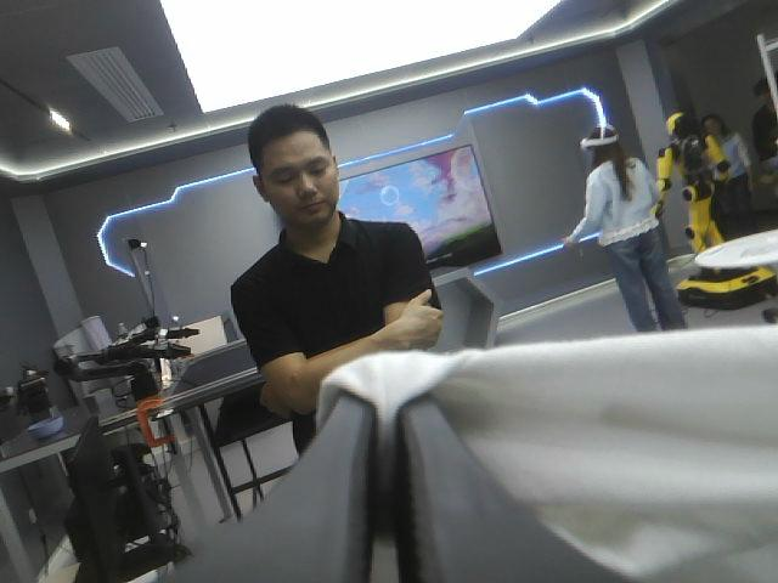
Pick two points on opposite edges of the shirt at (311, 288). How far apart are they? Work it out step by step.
Real size ~ 39.5 cm
Edges: (235, 316), (421, 250)
Apparent size = sqrt((421 - 235)**2 + (316 - 250)**2) = 197 px
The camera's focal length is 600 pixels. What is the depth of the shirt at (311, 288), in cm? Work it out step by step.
Depth = focal length * real size / apparent size = 600 * 39.5 / 197 = 120.3 cm
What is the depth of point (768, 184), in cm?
443.9
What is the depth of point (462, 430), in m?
0.124
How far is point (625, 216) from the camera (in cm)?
356.0
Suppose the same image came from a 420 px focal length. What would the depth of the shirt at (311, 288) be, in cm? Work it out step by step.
Depth = focal length * real size / apparent size = 420 * 39.5 / 197 = 84.2 cm
